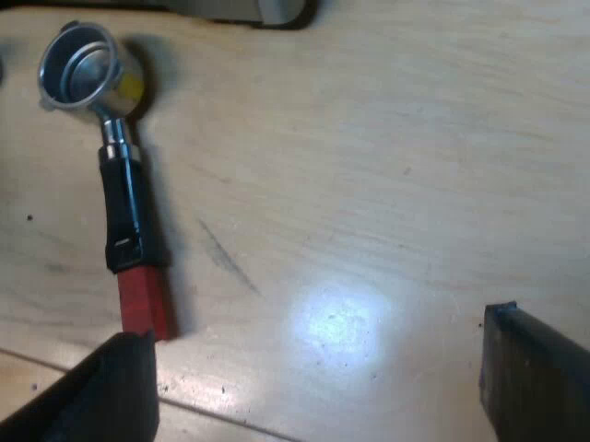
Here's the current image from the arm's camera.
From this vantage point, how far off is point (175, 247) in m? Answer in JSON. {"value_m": 0.359}
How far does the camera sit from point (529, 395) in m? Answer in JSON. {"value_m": 0.094}
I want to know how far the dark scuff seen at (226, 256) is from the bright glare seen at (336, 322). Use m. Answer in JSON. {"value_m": 0.080}
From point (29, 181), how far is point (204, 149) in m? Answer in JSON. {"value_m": 0.131}
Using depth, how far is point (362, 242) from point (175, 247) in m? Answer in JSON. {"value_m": 0.120}
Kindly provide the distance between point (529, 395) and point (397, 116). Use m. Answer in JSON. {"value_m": 0.260}
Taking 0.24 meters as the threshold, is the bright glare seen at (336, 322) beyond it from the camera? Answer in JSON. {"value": true}
